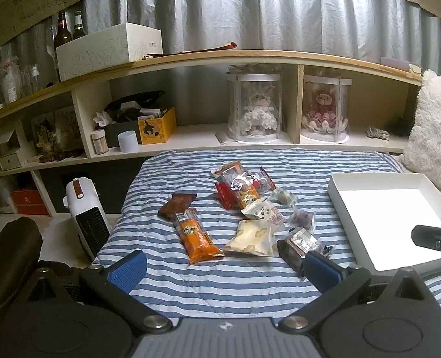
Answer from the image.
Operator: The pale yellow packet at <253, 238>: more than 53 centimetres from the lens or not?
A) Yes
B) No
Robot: B)
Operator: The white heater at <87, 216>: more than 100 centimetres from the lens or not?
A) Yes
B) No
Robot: B)
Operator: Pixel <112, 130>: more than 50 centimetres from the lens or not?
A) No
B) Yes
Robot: B)
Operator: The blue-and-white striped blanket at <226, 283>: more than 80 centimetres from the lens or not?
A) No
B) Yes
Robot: A)
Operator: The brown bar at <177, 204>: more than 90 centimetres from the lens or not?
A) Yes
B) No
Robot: B)
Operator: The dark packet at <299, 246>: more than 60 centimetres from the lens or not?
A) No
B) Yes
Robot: A)
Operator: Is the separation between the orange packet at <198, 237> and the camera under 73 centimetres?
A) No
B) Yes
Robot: B)
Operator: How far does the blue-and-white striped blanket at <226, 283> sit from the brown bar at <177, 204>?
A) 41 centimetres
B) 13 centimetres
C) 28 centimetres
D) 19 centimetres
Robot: D)
